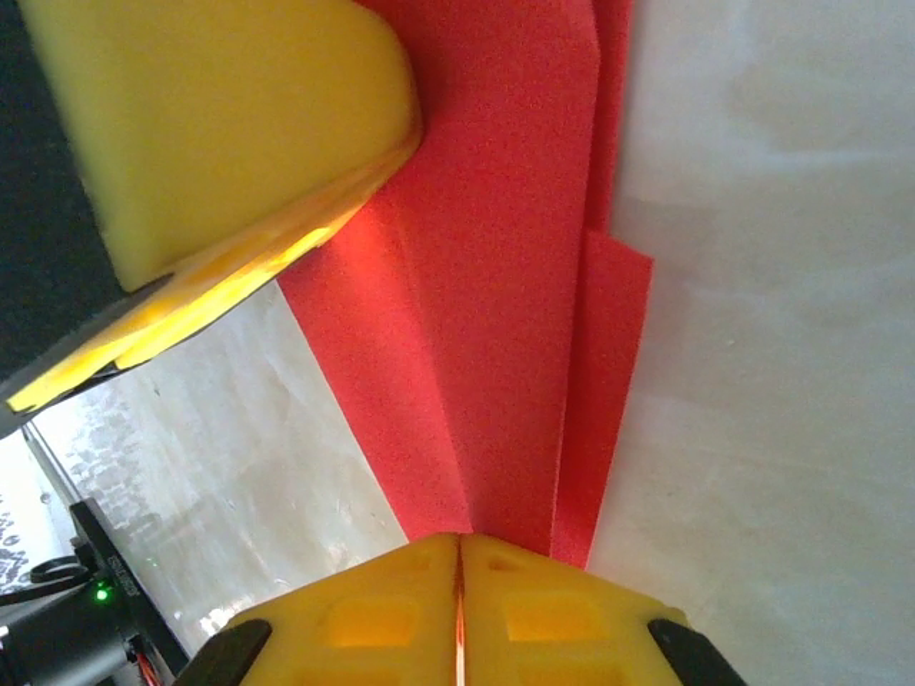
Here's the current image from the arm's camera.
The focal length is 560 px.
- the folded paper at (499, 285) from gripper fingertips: 1.9 in
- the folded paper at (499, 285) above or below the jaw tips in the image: above
